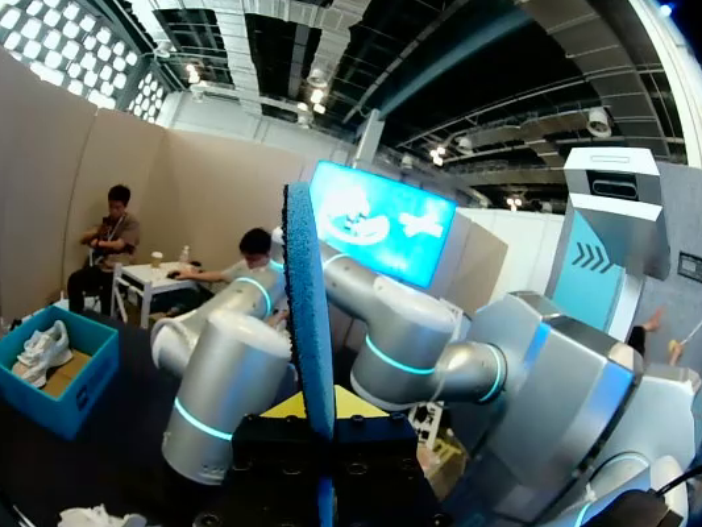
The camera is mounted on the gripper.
If you measured straight from the point at x=561, y=315 to the point at x=268, y=49 with a ruler, what would you get? I need it in m. A rough figure will do.

5.9

How long would a straight line from the point at x=115, y=426 to the point at x=331, y=108 be? I need it in m. A rough figure will do.

7.5

In this picture, how far from the camera is the point at x=211, y=257? I need it in m. A rough figure will do.

2.2

How far does the camera sit from the point at x=115, y=426? I need it in m. A rough figure will do.

0.4

Give me the range from the camera to the point at x=406, y=221. I need it in m. A rough figure will do.

1.9

